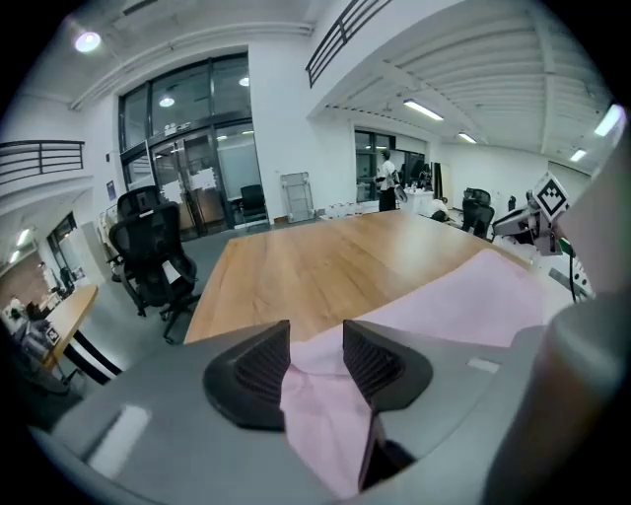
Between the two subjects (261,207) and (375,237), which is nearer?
(375,237)

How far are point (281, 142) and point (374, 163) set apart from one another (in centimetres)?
267.3

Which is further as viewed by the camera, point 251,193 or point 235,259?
point 251,193

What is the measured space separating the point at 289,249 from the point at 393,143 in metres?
5.323

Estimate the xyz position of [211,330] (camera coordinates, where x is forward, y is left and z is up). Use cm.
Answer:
(22.6, 19.0, -15.2)

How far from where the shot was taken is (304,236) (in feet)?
1.952

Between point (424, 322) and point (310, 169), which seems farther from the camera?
point (310, 169)

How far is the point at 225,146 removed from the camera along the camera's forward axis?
2.712 m

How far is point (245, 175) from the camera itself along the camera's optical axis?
3125mm

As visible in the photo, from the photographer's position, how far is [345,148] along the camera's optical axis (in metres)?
3.276

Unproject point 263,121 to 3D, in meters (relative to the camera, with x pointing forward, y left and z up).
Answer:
(2.487, 1.052, 2.706)

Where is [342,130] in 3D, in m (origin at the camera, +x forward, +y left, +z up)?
(3.052, -0.712, 2.924)

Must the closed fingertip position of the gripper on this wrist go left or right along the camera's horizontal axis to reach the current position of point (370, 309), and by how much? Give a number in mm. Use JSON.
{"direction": "right", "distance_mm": 95}

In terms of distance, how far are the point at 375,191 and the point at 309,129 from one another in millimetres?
2519

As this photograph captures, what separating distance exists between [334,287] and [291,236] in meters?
0.352

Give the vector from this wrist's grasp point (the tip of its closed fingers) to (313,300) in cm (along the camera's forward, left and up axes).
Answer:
(17.7, 0.9, -4.7)

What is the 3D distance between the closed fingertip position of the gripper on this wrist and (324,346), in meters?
0.114

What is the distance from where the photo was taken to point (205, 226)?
10.563 ft

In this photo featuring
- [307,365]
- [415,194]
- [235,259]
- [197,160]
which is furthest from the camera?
[415,194]

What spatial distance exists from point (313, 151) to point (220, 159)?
7.083 ft

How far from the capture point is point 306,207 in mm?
3452

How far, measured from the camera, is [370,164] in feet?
12.442

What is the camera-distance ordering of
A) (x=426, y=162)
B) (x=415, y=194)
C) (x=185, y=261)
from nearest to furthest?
1. (x=185, y=261)
2. (x=415, y=194)
3. (x=426, y=162)

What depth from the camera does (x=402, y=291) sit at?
0.909 feet

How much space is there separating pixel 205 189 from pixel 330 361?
403.0cm

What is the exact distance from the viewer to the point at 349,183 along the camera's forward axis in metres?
3.706

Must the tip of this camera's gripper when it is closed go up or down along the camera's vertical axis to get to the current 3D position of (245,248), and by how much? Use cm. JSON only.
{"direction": "up", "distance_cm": 5.9}
